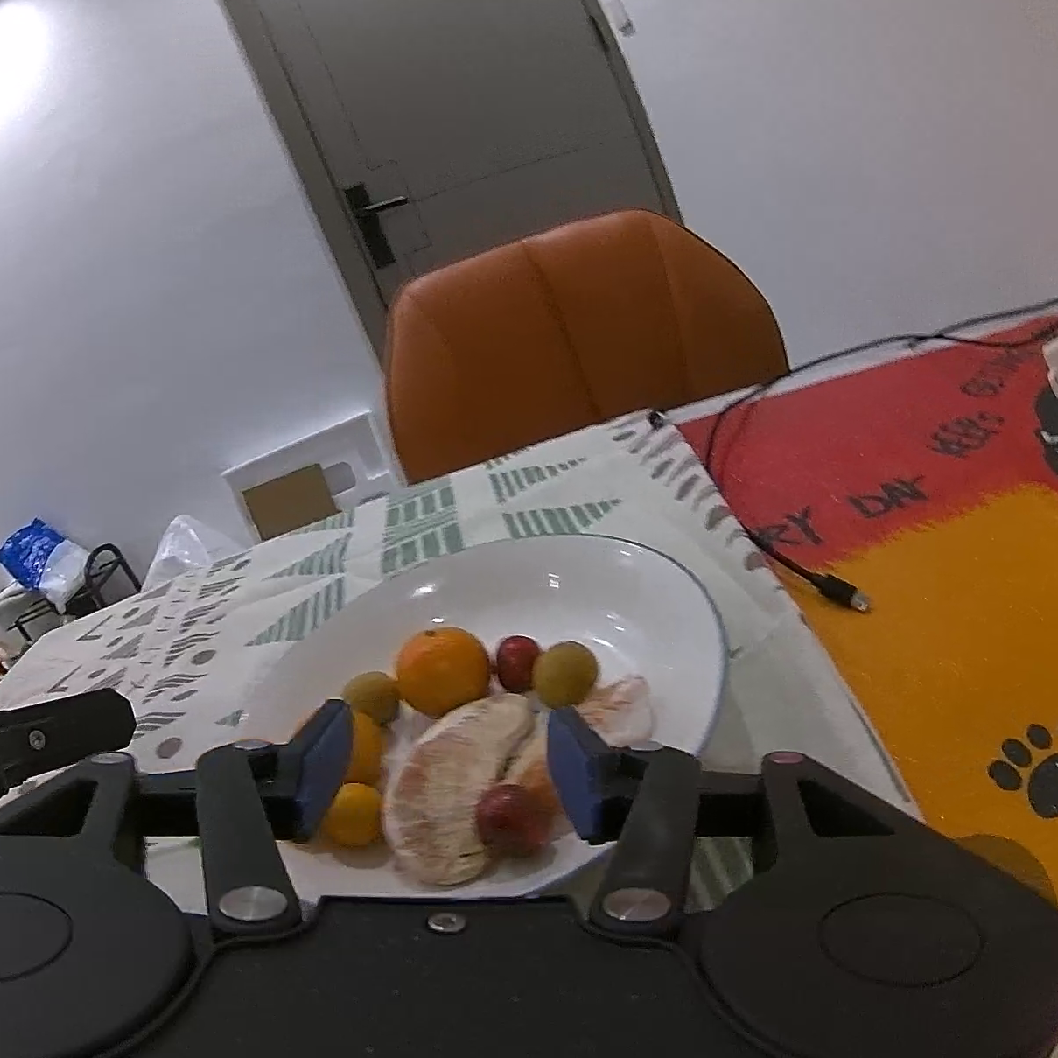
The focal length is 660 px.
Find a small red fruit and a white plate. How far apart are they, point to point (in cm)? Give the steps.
Small red fruit: at (517, 655), depth ≈ 27.1 cm
White plate: at (625, 599), depth ≈ 27.4 cm
Offset across the image ≈ 5.2 cm
Depth offset = 27.4 − 27.1 = 0.3 cm
Total distance = √(offset across the image² + depth offset²) = √(5.2² + 0.3²) = 5.2 cm
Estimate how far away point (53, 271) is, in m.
1.491
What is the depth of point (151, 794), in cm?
8.4
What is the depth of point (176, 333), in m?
1.607
